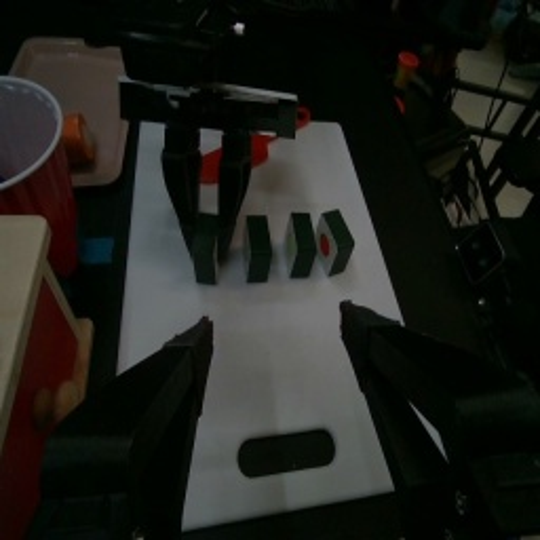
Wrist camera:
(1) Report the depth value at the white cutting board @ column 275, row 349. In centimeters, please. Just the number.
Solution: 31.5
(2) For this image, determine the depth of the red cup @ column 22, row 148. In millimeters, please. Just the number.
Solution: 288
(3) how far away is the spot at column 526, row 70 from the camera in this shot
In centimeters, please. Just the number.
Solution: 281.1
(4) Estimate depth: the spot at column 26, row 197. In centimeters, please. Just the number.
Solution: 23.1
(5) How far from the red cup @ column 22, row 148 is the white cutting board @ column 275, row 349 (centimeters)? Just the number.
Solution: 26.3
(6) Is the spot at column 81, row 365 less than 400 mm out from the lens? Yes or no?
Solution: Yes
